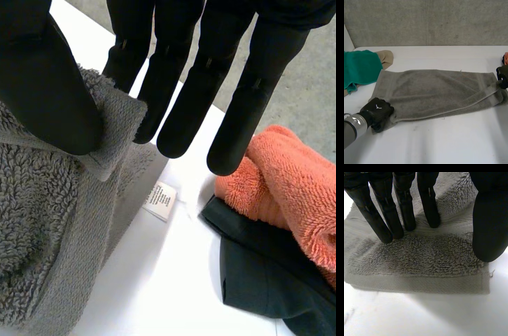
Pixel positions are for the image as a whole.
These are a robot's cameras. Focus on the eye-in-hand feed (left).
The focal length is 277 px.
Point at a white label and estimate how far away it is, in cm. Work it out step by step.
Pixel: (158, 201)
Opposite edges: (149, 193), (172, 207)
Apparent span = sqrt((172 - 149)^2 + (207 - 193)^2) = 27 px
Real span: about 2.5 cm
Depth = focal length * real span / apparent span = 277 * 2.5 / 27 = 25.6 cm
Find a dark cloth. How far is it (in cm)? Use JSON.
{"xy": [265, 280], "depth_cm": 21.3}
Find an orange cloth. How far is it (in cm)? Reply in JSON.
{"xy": [293, 190], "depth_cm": 17.9}
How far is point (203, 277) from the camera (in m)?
0.213
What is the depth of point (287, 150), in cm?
24.0
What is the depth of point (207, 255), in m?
0.233
